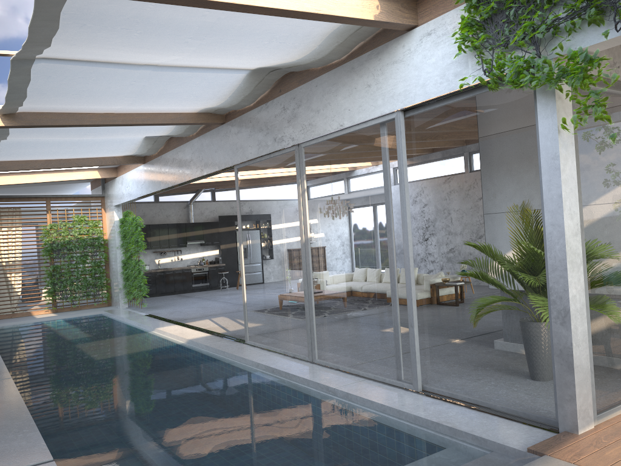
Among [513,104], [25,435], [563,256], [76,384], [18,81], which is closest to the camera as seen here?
[563,256]

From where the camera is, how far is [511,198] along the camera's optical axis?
14.2 ft

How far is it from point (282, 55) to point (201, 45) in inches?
38.8

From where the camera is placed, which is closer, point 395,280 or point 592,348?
point 592,348

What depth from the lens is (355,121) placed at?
5.76 metres

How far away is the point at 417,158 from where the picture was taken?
5163 mm

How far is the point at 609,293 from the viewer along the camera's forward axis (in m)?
4.27

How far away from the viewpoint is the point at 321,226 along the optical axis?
641cm

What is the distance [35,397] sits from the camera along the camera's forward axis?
20.2ft

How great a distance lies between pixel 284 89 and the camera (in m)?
6.95

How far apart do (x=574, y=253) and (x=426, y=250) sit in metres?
1.46

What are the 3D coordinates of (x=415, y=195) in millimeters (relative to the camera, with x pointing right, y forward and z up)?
(1019, 5209, 367)

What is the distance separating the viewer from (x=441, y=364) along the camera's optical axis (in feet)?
16.5

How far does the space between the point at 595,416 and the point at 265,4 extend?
13.0ft

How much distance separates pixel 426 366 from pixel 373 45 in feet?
10.7

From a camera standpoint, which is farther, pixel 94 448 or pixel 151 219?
pixel 151 219

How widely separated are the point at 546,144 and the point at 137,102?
4966mm

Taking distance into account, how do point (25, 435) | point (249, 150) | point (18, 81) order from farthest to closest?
point (249, 150), point (18, 81), point (25, 435)

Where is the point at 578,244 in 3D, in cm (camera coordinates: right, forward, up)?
(197, 396, -9)

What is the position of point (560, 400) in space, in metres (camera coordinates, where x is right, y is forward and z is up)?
(1.84, 3.96, -1.23)

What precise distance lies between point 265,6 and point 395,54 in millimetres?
1624

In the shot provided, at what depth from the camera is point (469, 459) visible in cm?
378

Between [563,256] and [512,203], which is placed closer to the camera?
[563,256]
